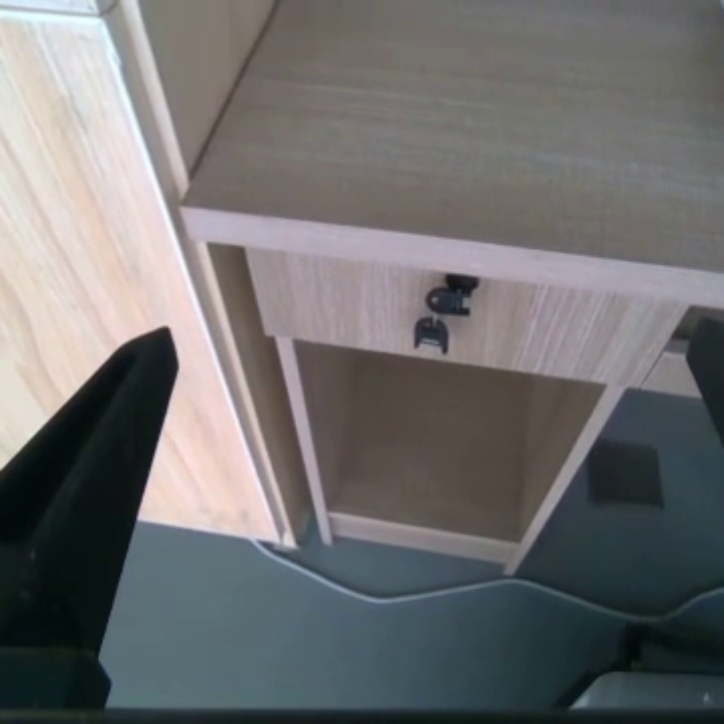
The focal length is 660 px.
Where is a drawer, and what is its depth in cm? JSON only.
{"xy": [539, 330], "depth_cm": 42.8}
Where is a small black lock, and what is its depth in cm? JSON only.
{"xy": [429, 330], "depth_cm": 42.0}
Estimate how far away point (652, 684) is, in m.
0.819
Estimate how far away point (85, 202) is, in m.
0.391
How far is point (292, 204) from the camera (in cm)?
37.1
